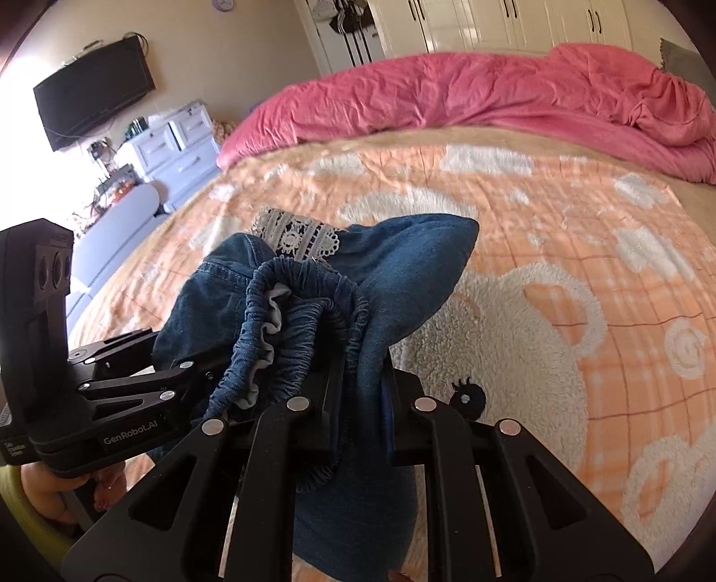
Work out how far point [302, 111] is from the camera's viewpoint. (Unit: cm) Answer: 65 cm
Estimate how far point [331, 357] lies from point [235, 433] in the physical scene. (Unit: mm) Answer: 49 mm
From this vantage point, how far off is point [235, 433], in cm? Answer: 7 cm
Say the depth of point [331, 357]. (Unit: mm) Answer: 105 mm
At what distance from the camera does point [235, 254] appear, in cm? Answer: 18 cm
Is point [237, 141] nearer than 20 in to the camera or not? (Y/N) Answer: N
